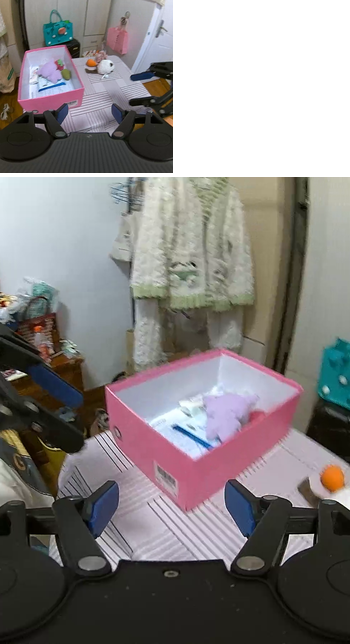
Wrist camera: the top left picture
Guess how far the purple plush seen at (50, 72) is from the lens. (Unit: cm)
The purple plush seen at (50, 72) appears at a camera distance of 39.1 cm.
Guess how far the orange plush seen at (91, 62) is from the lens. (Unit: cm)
The orange plush seen at (91, 62) appears at a camera distance of 51.5 cm.
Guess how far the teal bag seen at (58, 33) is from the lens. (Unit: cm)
The teal bag seen at (58, 33) appears at a camera distance of 82.6 cm.
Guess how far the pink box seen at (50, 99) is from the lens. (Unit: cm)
The pink box seen at (50, 99) appears at a camera distance of 26.9 cm.
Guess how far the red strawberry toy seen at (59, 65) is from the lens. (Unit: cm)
The red strawberry toy seen at (59, 65) appears at a camera distance of 46.0 cm.
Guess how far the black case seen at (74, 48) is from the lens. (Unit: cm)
The black case seen at (74, 48) appears at a camera distance of 100.1 cm.
